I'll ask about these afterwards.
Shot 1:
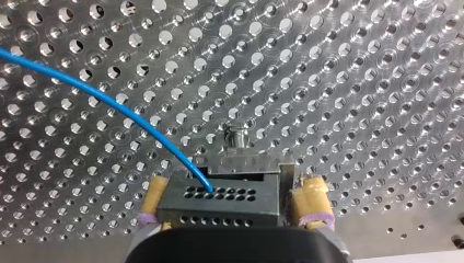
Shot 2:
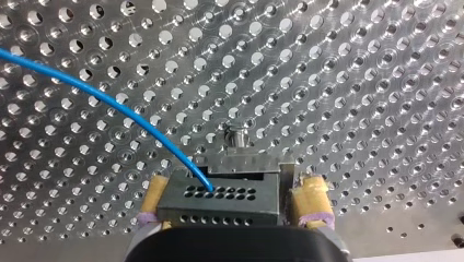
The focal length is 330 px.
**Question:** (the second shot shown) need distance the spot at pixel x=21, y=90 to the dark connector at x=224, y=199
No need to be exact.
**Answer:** Just about 200 mm.

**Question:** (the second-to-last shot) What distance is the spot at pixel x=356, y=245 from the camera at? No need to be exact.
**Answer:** About 325 mm.

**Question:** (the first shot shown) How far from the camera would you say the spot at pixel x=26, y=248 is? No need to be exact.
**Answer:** Somewhere near 314 mm.

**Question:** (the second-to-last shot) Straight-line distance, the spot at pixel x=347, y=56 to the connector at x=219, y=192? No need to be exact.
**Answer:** Best guess: 163 mm.

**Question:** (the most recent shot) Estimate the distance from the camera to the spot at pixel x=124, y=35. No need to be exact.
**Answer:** Around 218 mm.

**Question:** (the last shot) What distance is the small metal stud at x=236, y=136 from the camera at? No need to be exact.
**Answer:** Approximately 251 mm.

